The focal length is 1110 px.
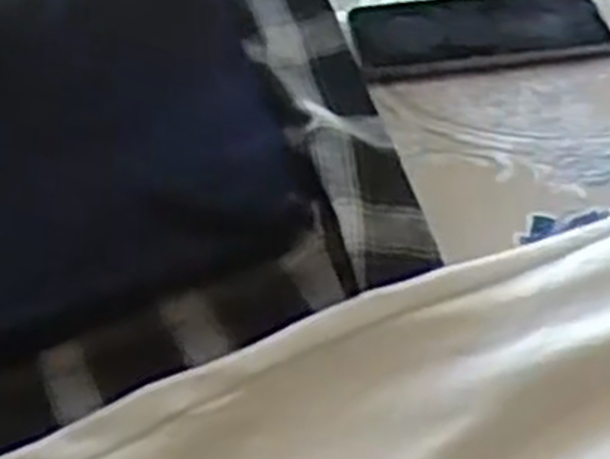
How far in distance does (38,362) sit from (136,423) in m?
0.068

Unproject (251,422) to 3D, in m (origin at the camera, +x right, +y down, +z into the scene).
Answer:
(-0.022, 0.079, 0.453)

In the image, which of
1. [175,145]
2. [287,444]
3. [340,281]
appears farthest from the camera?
[175,145]

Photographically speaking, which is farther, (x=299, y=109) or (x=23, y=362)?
(x=299, y=109)

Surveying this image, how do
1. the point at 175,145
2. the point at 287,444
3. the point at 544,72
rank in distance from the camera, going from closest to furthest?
the point at 287,444 → the point at 175,145 → the point at 544,72

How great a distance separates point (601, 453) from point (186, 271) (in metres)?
0.200

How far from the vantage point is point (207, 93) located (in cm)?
56.8

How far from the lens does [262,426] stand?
17.81 inches

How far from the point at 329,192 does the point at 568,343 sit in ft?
0.431

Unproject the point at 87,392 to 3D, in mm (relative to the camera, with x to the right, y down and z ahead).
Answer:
(-96, 72, 488)

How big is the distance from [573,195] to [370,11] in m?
0.201

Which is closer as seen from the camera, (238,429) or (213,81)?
(238,429)

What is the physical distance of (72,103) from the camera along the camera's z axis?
0.572 metres

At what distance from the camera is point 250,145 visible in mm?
542

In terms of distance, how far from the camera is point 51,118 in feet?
1.872

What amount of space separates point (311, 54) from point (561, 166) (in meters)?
0.151

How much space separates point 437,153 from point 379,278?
140 mm

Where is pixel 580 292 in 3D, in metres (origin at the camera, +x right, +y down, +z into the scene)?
(0.125, 0.028, 0.500)

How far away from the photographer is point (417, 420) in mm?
457

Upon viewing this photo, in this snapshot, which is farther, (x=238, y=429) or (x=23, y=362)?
(x=23, y=362)

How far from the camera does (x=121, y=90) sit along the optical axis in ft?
1.872

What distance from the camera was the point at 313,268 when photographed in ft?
1.632

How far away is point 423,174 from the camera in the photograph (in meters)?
0.608
